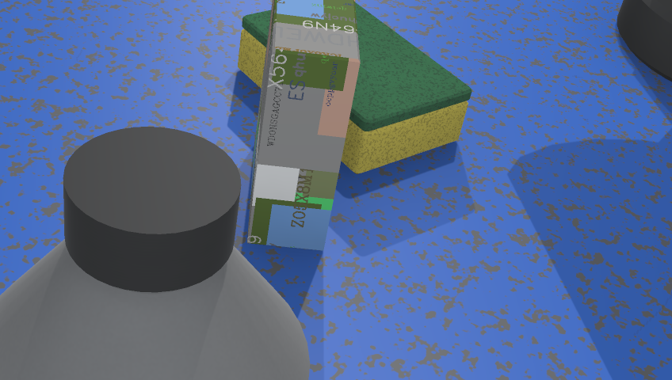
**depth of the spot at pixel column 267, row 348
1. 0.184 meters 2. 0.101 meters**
1

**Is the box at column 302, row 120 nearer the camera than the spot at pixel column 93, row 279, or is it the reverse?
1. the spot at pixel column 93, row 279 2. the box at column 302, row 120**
1

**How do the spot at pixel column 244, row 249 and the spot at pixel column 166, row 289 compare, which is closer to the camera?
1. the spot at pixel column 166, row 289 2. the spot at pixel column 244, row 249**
1

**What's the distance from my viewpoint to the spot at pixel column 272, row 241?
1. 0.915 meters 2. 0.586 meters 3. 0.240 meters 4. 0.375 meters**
4

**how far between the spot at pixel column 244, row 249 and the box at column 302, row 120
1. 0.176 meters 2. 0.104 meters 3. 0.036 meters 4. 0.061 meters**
4

